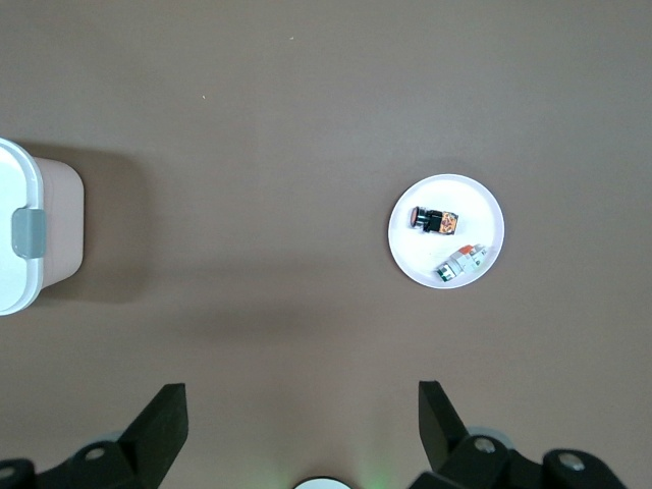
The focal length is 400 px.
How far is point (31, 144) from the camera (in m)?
0.648
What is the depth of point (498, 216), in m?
0.630
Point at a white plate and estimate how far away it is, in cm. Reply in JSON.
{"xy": [420, 252], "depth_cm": 65.1}
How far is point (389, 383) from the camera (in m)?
0.685
